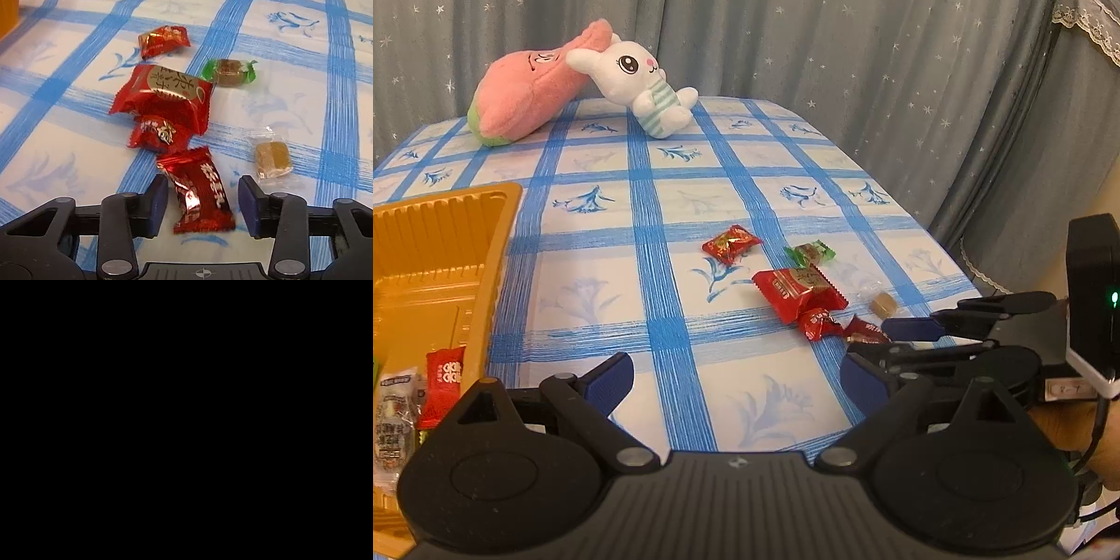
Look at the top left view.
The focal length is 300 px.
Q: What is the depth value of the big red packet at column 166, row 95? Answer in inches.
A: 7.4 in
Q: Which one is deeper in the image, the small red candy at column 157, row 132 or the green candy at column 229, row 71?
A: the green candy
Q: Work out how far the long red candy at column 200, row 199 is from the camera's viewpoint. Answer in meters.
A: 0.153 m
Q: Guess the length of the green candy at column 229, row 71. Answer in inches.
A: 1.7 in
